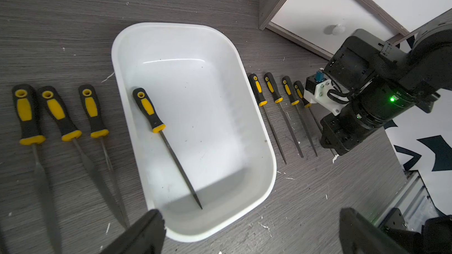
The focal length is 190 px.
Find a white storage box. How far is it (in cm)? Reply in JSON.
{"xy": [180, 61], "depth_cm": 30.4}
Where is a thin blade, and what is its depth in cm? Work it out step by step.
Position in the image: (180, 168)
Edge pixels: (160, 130), (201, 208)
Span in pixels = √((201 - 160)² + (208 - 130)²) = 88 px
Actual span ≈ 11.3 cm
Depth = focal length × actual span / span in pixels = 190 × 11.3 / 88 = 24.4 cm
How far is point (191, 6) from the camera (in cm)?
35.9
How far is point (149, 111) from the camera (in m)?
0.25
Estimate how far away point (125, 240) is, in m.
0.07
